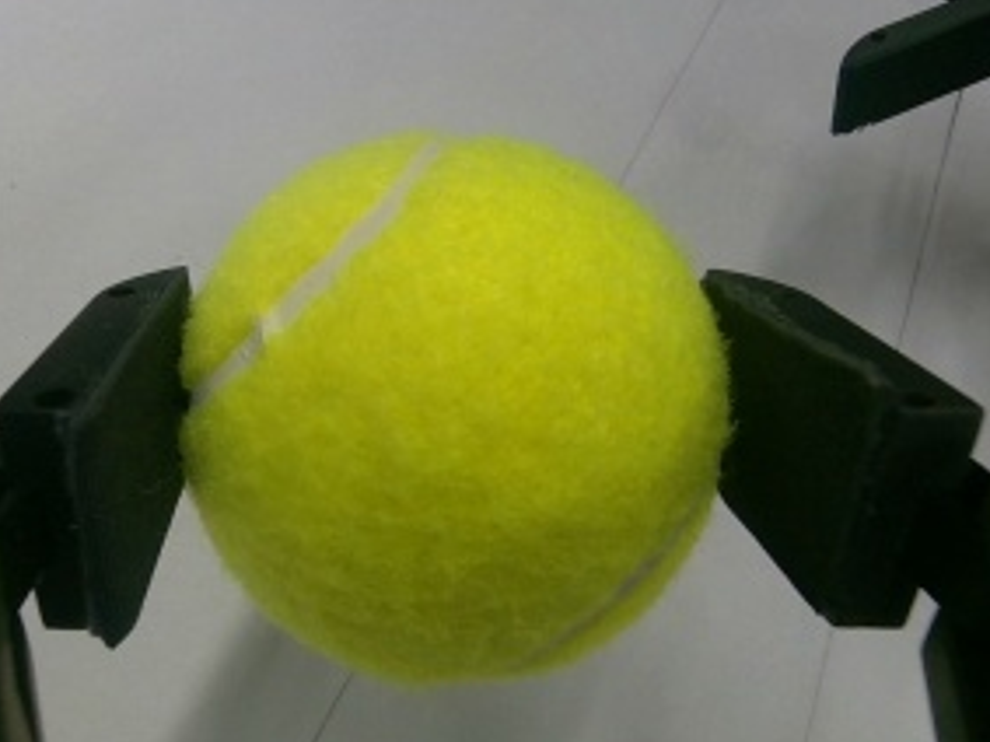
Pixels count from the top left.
**Let me know the depth of the yellow-green tennis ball at (453,432).**
8cm

**For my lab report, what is the width of the yellow-green tennis ball at (453,432)?**
7cm

